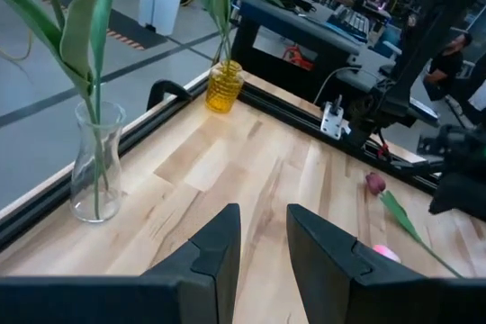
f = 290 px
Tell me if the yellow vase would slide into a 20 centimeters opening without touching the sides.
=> yes
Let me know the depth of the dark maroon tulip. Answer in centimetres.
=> 58.8 centimeters
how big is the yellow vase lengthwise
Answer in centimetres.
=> 10.7 centimeters
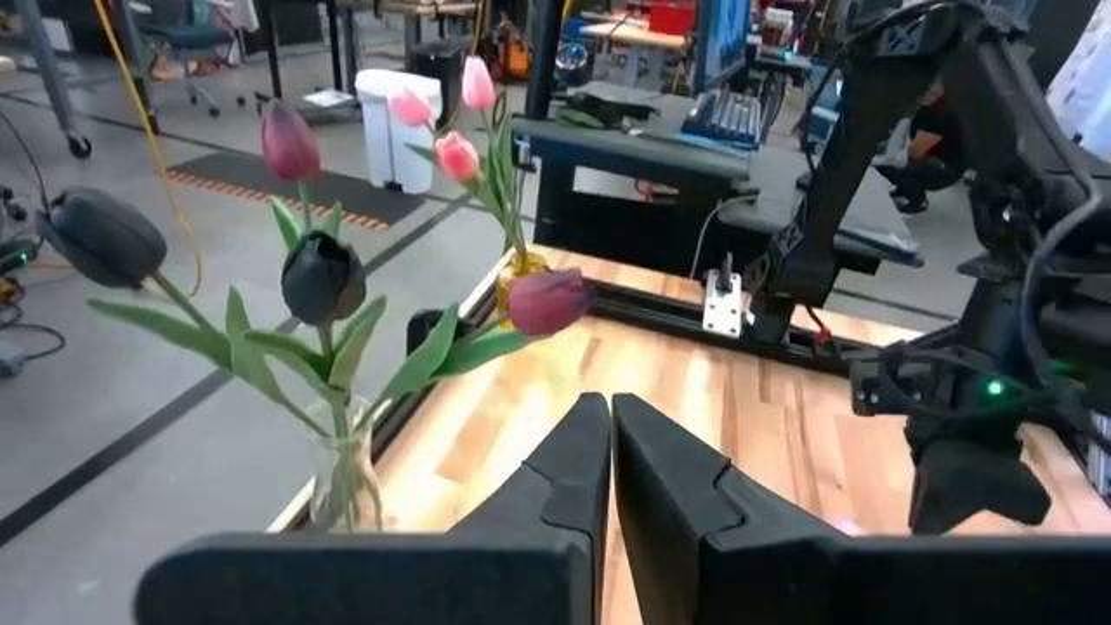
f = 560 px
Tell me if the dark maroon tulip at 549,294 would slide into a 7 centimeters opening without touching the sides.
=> yes
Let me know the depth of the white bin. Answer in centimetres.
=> 332.8 centimeters
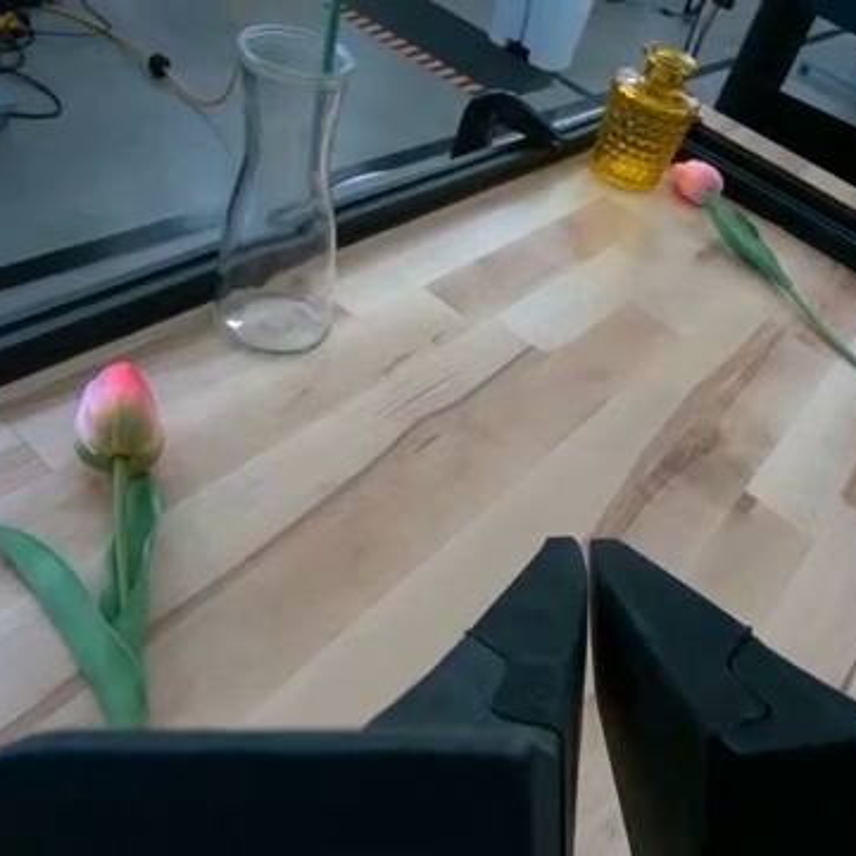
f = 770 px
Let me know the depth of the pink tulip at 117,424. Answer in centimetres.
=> 29.7 centimeters
